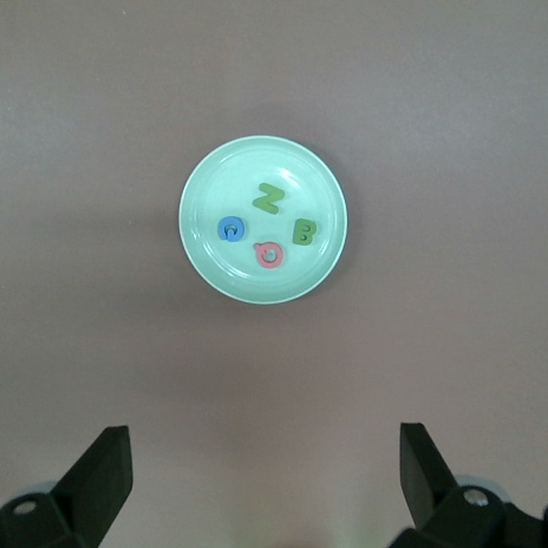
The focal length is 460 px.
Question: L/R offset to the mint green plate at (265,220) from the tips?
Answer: My estimate is 2.3 cm left.

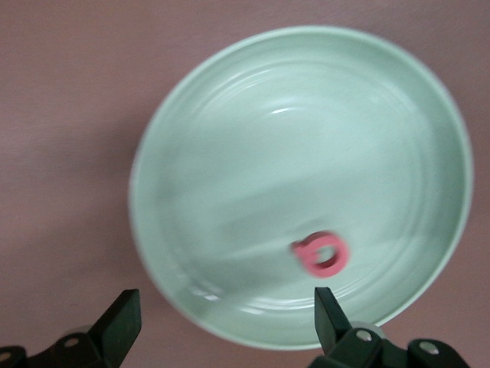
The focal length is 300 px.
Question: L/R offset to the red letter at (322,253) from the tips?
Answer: My estimate is 6.4 cm right.

